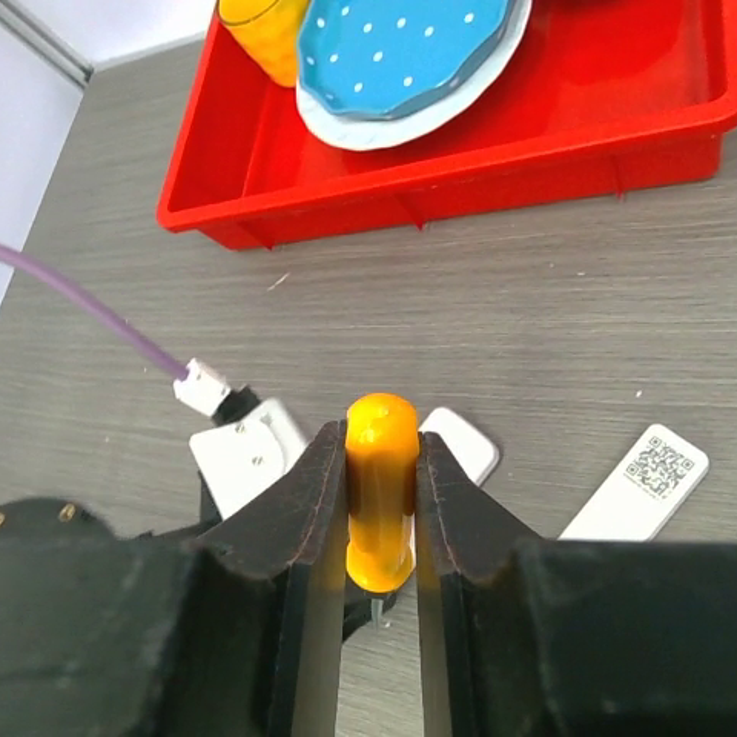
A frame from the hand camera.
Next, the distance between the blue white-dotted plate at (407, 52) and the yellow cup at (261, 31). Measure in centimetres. ~14.5 cm
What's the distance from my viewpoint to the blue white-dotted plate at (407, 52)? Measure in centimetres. It's roughly 46.2 cm from the lens.
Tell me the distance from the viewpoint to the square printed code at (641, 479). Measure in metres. I'd say 0.321 m.
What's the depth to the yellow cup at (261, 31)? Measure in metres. The depth is 0.518 m.
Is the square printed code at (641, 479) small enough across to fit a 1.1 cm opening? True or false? False.
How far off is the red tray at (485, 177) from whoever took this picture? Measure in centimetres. 37.4 cm, roughly.
